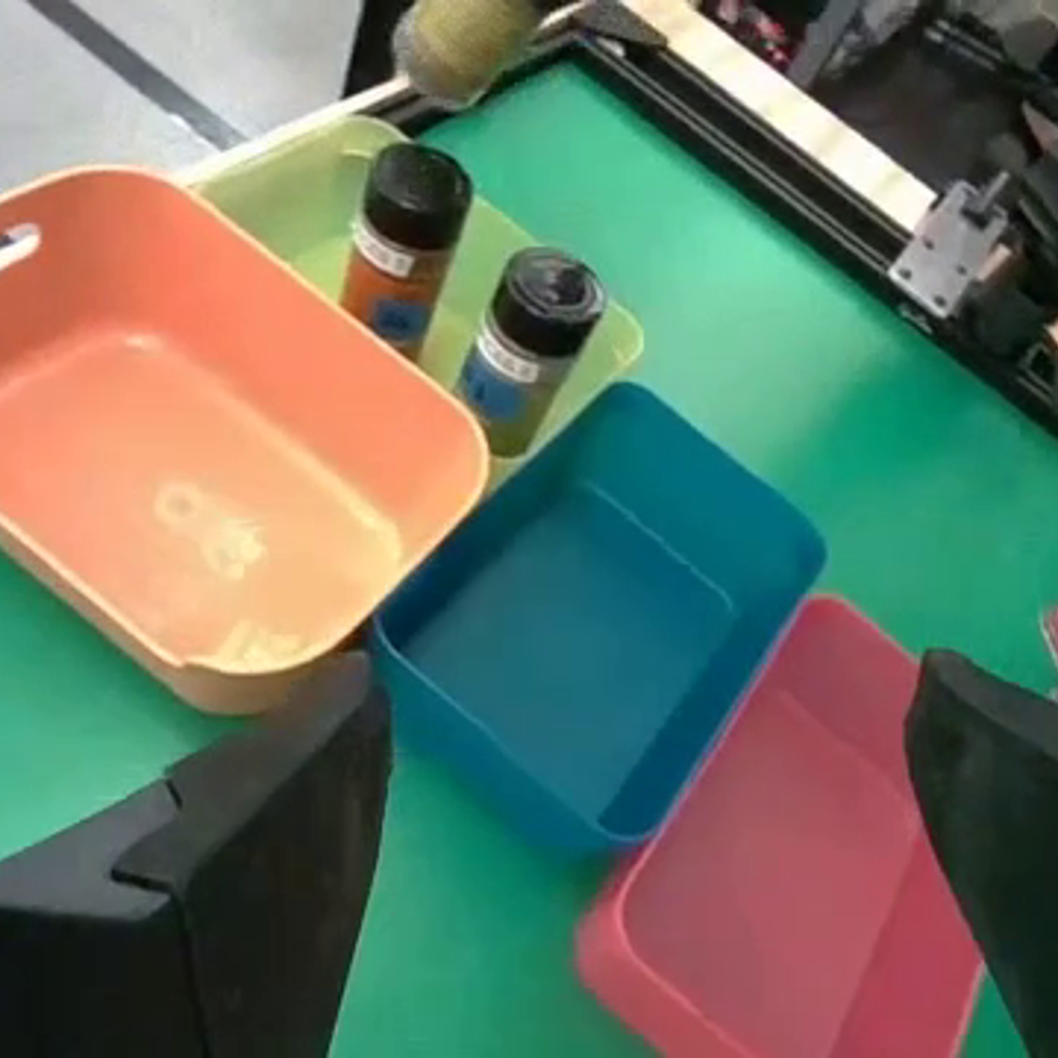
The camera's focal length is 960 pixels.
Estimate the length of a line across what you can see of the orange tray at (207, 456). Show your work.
True size ≈ 15.1 cm
Edge pixels: (19, 557), (269, 256)
Size in pixels = √((269 − 19)² + (557 − 256)²) = 391 px
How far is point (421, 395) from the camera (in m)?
0.379
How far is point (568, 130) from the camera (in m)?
0.647
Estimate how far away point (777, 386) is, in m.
0.584
